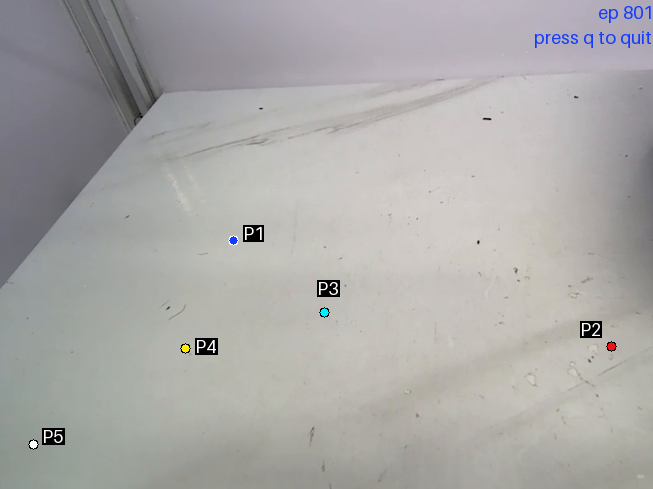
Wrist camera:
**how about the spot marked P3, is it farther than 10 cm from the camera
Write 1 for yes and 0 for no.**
1

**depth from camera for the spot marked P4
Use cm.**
From where the picture was taken, the spot marked P4 is about 22.2 cm away.

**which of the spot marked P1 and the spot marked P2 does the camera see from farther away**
Of the two, the spot marked P1 and the spot marked P2, the farther is the spot marked P1.

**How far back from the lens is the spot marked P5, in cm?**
The camera's distance to the spot marked P5 comes out to 20.1 cm.

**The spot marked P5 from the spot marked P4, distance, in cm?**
From the spot marked P5 to the spot marked P4 it is 7.0 cm.

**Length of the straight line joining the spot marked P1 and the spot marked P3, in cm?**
The spot marked P1 and the spot marked P3 are 8.4 cm apart.

